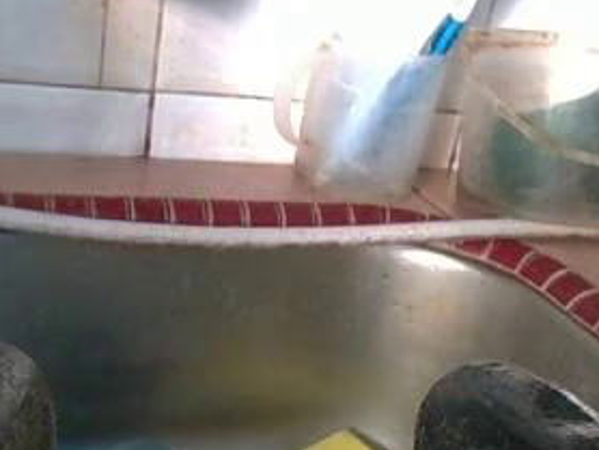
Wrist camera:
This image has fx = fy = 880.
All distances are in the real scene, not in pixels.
[INFO] the spot at pixel (503, 74) → the spot at pixel (460, 227) length: 0.075 meters
[INFO] the spot at pixel (358, 164) camera depth: 0.459 meters
[INFO] distance camera to the spot at pixel (503, 74): 0.443 meters
[INFO] the spot at pixel (276, 326) to the spot at pixel (513, 173) straight line: 0.139 meters
